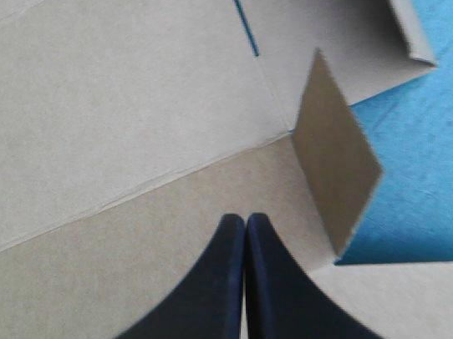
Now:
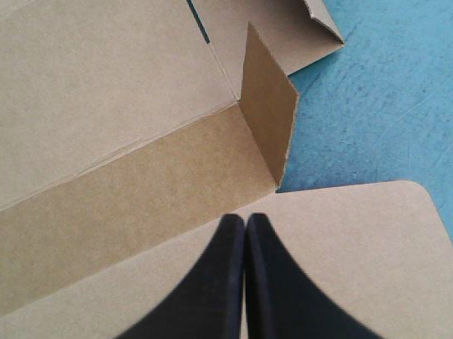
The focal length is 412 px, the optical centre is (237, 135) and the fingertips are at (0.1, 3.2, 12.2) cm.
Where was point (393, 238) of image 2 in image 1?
out of view
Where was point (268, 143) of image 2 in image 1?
[328, 201]
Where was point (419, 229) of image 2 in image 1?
out of view
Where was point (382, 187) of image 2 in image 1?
out of view
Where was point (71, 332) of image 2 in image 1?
out of view
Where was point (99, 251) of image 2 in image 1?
[120, 313]
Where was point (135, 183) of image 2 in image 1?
[163, 228]
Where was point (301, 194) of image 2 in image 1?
[366, 269]
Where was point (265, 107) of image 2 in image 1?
[328, 158]
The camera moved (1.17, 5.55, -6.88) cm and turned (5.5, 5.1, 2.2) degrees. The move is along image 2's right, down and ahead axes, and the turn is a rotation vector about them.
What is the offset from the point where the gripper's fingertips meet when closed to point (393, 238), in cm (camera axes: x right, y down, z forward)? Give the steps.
Same point in image 1: out of view, so can't triangulate
Estimated depth ≈ 29.8 cm
Right of the camera ≈ 11.1 cm
Down from the camera ≈ 7.4 cm
Offset = (right, down, depth) - fingertips = (11.1, 7.4, 29.8) - (0.1, 3.2, 12.2) = (11.0, 4.2, 17.6) cm
Between the fingers? no
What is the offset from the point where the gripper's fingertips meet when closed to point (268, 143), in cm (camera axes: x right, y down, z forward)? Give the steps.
Same point in image 1: (328, 201)
Lens distortion: small
Corrected for the turn = (328, 201) rotated by (-5.5, -5.1, -2.2) degrees = (295, 238)
Disparity in y = 238 - 143 = 95 px
Pixels from centre = 238 - 135 = 103 px
Depth = (focal length · move down - pixels from centre · move ahead) / disparity = (412 · 5.55 - 103 · (-6.88)) / 95 = (2286.6 - (-708.64)) / 95 = 2995.24 / 95 = 31.5 cm
Right of the camera = (x - centre x) · depth / focal length = (268 - 237) · 31.5 / 412 = 2.4 cm
Down from the camera = (y - centre y) · depth / focal length = (143 - 135) · 31.5 / 412 = 0.6 cm
Offset = (right, down, depth) - fingertips = (2.4, 0.6, 31.5) - (0.1, 3.2, 12.2) = (2.3, -2.6, 19.3) cm
Between the fingers? no
